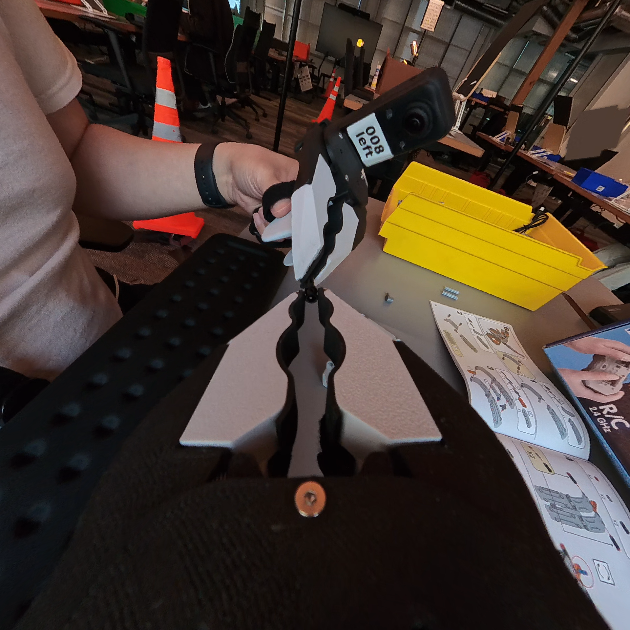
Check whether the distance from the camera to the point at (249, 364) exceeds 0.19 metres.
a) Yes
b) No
b
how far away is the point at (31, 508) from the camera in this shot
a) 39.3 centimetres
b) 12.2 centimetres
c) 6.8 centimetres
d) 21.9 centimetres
b
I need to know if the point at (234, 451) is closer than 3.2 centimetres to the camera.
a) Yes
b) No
b
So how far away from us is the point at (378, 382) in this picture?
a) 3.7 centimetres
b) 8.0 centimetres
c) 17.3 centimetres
b
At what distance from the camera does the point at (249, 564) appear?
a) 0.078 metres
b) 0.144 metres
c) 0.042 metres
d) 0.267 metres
c
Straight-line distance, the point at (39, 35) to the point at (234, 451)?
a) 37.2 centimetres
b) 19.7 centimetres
a
